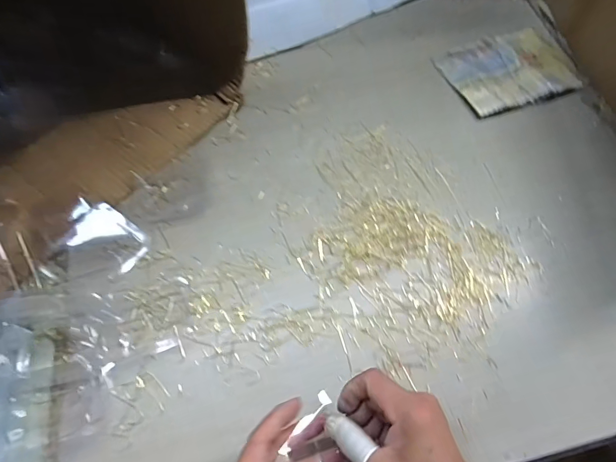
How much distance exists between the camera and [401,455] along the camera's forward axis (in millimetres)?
251

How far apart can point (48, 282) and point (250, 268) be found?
0.206 m

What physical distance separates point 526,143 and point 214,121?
418mm

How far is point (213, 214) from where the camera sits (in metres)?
0.468

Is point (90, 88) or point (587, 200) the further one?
point (90, 88)

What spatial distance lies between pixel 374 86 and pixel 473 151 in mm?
171

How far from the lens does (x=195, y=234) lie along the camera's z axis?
1.496ft

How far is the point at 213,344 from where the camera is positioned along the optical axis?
1.296 ft

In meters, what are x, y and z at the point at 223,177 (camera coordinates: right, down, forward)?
(-0.103, -0.066, 0.490)

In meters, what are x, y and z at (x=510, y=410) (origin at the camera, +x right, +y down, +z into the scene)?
(0.198, 0.175, 0.359)

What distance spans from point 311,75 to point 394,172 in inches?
8.00

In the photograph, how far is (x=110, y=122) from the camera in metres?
0.529

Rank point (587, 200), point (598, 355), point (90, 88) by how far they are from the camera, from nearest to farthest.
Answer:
point (598, 355)
point (587, 200)
point (90, 88)

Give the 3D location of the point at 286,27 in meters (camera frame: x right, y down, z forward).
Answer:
(-0.032, -0.325, 0.625)

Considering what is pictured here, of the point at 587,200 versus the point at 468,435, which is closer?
the point at 468,435

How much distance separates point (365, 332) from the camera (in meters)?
0.392

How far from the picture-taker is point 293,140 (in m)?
0.514

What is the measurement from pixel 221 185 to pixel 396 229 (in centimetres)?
22.0

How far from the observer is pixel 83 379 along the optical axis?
381mm

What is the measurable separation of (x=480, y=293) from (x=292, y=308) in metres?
0.204

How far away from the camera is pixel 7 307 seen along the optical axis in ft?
1.341

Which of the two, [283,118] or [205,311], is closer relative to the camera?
[205,311]

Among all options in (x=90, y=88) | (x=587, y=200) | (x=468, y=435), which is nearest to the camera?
(x=468, y=435)
